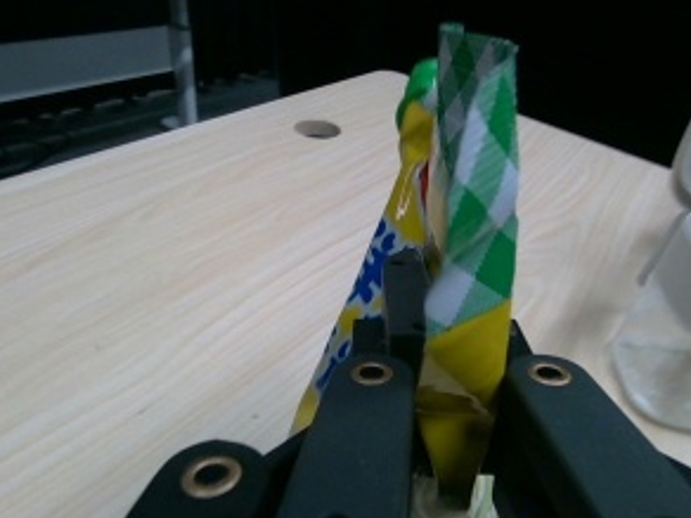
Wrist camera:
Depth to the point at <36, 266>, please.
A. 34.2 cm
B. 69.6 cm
A.
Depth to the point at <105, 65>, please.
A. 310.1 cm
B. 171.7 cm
B.
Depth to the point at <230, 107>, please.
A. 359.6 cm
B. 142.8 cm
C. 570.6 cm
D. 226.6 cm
D.
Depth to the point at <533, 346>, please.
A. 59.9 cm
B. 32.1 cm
B.
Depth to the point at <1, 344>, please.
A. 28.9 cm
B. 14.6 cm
A.
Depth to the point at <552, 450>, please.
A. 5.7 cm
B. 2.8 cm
A.
